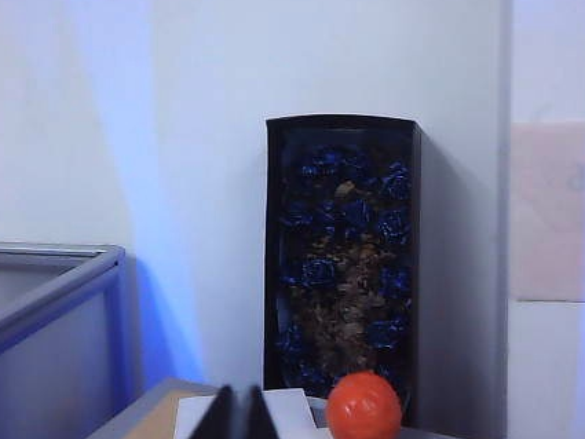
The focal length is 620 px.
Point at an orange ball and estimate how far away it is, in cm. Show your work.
Position in the image: (362, 402)
Edges: (328, 421), (399, 403)
Span in the image = √((399 - 328)² + (421 - 403)²) = 73 px
Real span ≈ 7.3 cm
Depth = focal length × real span / span in the image = 620 × 7.3 / 73 = 62.0 cm
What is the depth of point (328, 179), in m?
0.928
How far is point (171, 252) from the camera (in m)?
1.078
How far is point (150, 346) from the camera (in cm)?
111.0
